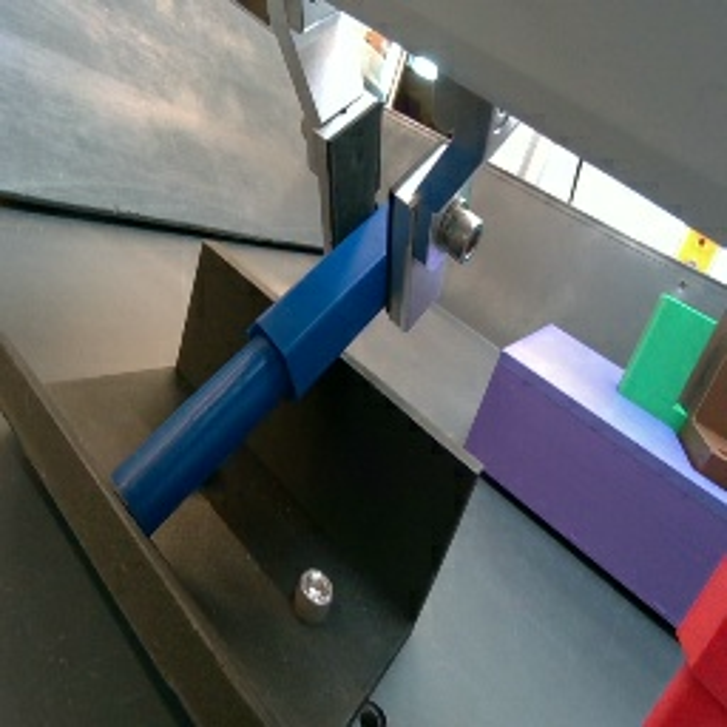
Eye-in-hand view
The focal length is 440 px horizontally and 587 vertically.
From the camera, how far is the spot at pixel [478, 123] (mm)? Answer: 104 mm
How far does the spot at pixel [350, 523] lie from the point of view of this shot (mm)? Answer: 141 mm
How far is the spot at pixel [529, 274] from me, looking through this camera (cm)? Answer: 51.6 cm
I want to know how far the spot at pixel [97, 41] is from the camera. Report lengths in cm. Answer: 30.7 cm
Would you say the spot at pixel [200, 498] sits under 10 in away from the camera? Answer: Yes
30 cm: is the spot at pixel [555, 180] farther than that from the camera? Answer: Yes
